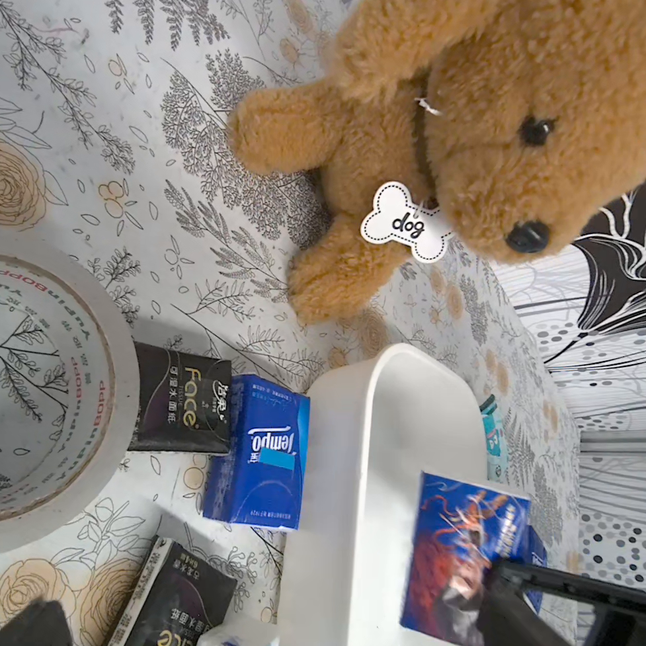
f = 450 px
Prompt: how far to strafe and how far to raise or lower to aim at the brown plush dog @ (554,62)
Use a full sentence.
Response: In the wrist camera view, aligning the jaws with the brown plush dog @ (554,62) takes a move of 11.7cm to the right and 10.8cm up.

Prompt: If you want to line up with the blue packet @ (470,520), is it a left or a right move? Use a full sentence.
Response: To bring the tool in line with the blue packet @ (470,520), nudge it right.

Prompt: What's the horizontal offset of the black packet @ (184,415) from the tool tip in this view? Use a full sentence.
Response: Seen from the wrist camera, the black packet @ (184,415) is offset from the fingertips by 3.8cm to the left.

Prompt: Looking down the gripper's axis, how far ahead of the tips is the brown plush dog @ (554,62)? Use a full sentence.
Response: The brown plush dog @ (554,62) lies ahead of the gripper tips, along the gripper axis, by 15.0cm.

